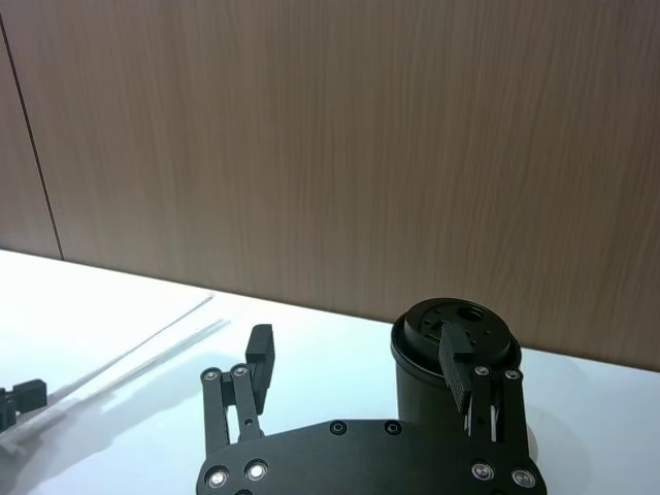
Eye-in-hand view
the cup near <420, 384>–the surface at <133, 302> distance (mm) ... 401
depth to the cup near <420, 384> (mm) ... 260
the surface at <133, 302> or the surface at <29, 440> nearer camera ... surface at <29, 440>
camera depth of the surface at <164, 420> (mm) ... 337
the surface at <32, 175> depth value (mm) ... 582
